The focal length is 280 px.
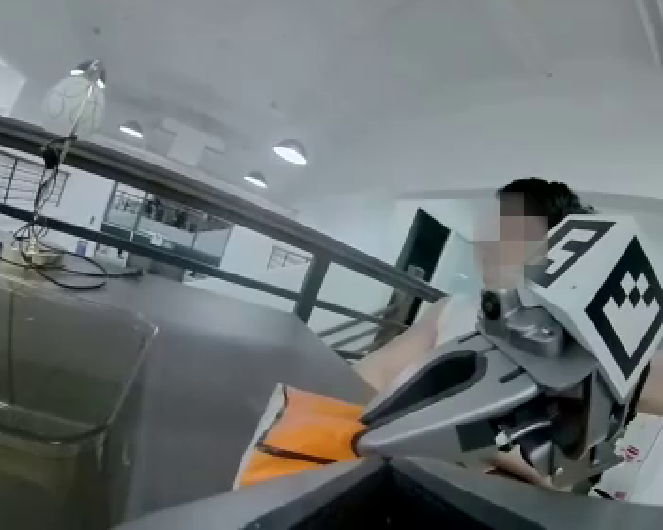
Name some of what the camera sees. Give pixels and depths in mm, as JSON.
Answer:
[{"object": "orange tissue packet", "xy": [303, 427], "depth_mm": 125}]

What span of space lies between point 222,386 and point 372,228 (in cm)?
390.8

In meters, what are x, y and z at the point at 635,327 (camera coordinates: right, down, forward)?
(0.138, 0.023, 0.083)

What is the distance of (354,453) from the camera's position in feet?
0.408

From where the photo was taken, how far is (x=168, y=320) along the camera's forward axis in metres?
0.451

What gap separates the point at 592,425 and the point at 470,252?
14.784 ft

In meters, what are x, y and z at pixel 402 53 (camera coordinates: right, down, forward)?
(0.665, -2.333, 2.771)

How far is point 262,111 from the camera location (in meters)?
4.419

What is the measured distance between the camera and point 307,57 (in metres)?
3.254

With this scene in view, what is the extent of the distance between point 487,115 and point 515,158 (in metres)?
0.697

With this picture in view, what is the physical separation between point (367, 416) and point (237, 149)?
587.7 centimetres

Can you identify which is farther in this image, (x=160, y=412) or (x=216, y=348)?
(x=216, y=348)

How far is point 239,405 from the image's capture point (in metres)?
0.286

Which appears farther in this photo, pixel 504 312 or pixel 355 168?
pixel 355 168

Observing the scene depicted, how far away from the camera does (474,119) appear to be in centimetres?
266.0

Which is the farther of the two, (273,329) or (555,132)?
(555,132)

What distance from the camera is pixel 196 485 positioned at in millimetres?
160

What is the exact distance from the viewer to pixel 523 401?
3.89 inches
